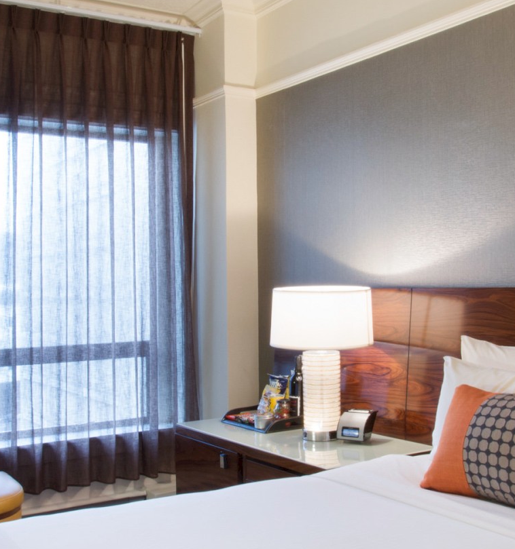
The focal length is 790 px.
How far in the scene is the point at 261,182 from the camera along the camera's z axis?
396 centimetres

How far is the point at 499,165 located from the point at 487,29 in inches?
18.7

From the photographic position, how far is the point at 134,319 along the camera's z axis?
3.90 meters

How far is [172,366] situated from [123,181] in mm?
949

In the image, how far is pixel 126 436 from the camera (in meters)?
3.87

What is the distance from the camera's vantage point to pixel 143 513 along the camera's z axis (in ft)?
6.61

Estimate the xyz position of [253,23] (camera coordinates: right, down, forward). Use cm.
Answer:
(-2, -125, 398)

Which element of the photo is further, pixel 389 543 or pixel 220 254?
pixel 220 254

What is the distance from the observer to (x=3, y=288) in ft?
11.7

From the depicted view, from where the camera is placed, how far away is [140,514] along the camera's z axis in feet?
6.58

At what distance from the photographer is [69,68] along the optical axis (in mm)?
3804

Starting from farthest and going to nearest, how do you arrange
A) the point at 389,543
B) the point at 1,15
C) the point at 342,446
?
the point at 1,15, the point at 342,446, the point at 389,543

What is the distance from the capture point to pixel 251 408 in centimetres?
364

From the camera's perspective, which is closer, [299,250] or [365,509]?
[365,509]

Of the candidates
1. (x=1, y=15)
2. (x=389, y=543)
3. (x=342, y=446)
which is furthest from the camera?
(x=1, y=15)

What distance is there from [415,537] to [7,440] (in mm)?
2349

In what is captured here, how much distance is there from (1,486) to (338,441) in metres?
1.34

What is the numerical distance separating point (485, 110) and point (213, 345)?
6.06ft

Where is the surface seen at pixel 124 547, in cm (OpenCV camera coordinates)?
(-30, 61, 176)

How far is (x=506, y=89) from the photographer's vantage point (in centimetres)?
271

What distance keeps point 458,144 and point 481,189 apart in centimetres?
20

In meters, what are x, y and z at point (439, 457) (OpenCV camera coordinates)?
(0.50, 0.51, 2.19)
